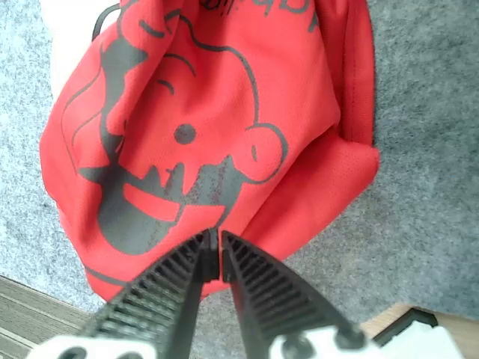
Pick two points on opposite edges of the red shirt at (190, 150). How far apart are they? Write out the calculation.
True size ≈ 18.5 cm
Opposite edges: (40, 150), (377, 150)
Size in pixels = 377 - 40 = 337 px
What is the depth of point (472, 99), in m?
0.185
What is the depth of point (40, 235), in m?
0.282
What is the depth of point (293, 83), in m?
0.151
